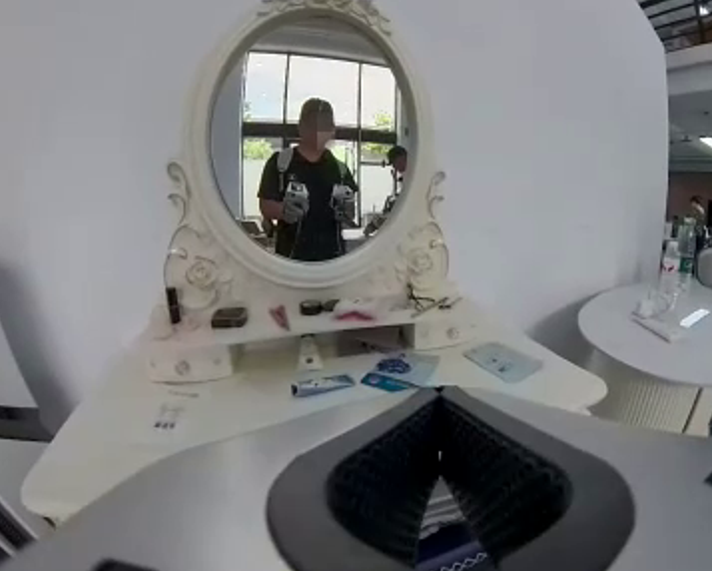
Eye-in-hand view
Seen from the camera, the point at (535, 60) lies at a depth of 63.5 centimeters.
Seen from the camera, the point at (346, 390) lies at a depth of 55.4 centimeters.
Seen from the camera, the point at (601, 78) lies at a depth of 70.1 centimeters.
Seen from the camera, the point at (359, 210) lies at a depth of 69.3 centimeters.
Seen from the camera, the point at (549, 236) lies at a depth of 81.1 centimeters.
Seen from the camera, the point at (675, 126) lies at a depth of 207.7 centimeters.
